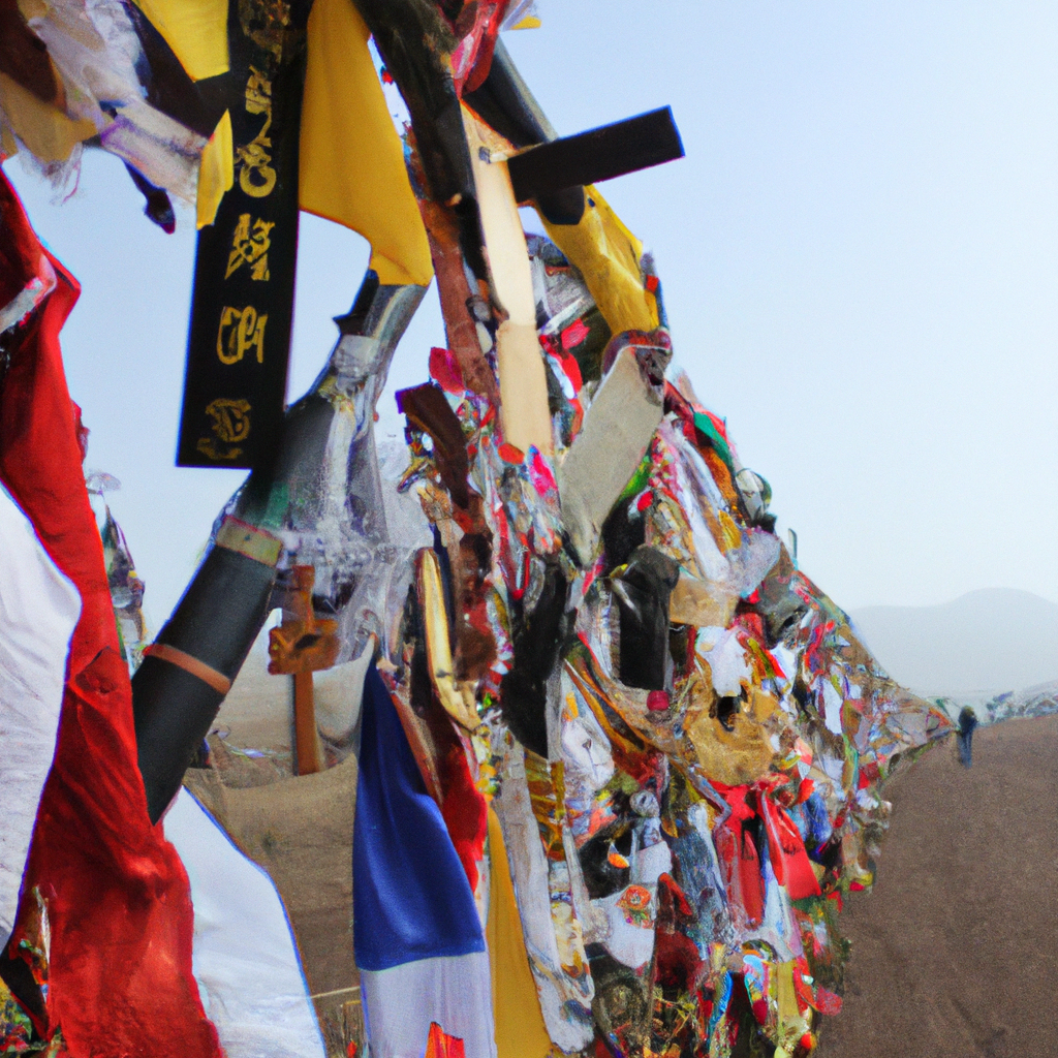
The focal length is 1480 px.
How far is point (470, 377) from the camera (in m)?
2.30
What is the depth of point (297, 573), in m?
1.97
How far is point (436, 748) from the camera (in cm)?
215.6
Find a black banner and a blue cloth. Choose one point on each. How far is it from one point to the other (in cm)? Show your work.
Black banner: at (247, 269), depth ~ 198.6 cm
Blue cloth: at (403, 853), depth ~ 206.4 cm
Offset across the image ~ 82.8 cm
Depth offset = 206.4 - 198.6 = 7.8 cm
Total distance = sqrt(offset across the image**2 + depth offset**2) = sqrt(82.8**2 + 7.8**2) = 83.2 cm
